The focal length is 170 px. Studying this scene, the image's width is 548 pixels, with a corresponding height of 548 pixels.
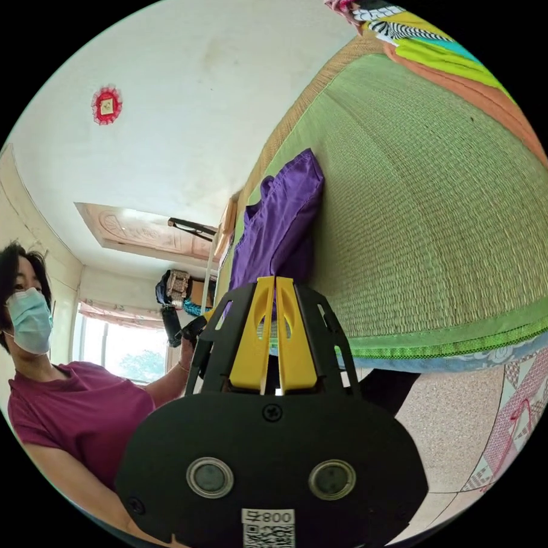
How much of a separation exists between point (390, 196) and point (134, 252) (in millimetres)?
2716

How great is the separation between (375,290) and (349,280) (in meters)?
0.04

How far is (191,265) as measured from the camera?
227.5 centimetres

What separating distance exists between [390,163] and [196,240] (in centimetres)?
200.8

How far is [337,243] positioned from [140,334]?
3.69 meters

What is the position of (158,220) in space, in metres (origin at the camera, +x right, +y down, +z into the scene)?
(-1.162, -0.554, 1.450)

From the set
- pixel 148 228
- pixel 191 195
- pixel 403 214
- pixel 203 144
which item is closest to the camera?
pixel 403 214

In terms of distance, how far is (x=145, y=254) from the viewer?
6.443 feet

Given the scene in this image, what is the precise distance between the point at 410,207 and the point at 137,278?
3.70 metres

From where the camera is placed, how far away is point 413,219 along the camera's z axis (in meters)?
0.14

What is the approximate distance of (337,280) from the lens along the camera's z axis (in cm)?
22.5

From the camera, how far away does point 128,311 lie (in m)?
2.35

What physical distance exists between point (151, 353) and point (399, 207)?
3.81m

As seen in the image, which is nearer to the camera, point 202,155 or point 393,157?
point 393,157

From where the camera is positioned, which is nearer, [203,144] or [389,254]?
[389,254]

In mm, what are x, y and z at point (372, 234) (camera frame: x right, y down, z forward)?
(120, -49, 185)

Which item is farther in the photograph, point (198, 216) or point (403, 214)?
point (198, 216)

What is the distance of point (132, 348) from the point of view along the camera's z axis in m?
2.40

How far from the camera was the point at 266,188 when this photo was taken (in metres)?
0.52

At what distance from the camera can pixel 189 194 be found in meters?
1.12

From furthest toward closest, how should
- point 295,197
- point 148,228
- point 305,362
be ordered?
point 148,228
point 295,197
point 305,362

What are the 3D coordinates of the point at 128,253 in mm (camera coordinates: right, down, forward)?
(-2056, -316, 1884)

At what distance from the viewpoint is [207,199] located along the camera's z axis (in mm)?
1184
